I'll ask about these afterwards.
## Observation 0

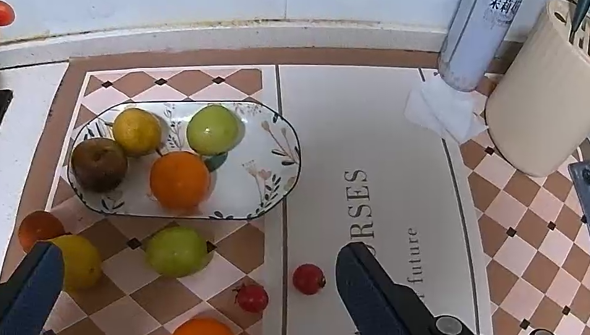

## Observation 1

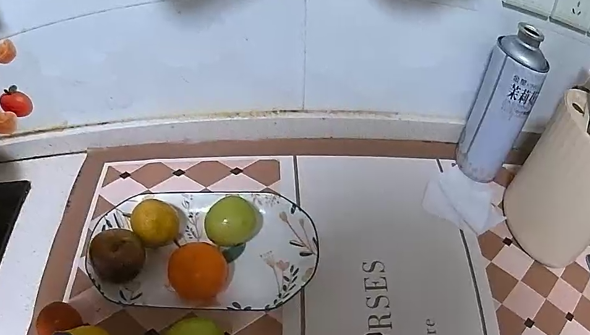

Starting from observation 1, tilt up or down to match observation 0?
down
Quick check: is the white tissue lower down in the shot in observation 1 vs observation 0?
yes
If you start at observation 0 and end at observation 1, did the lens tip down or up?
up
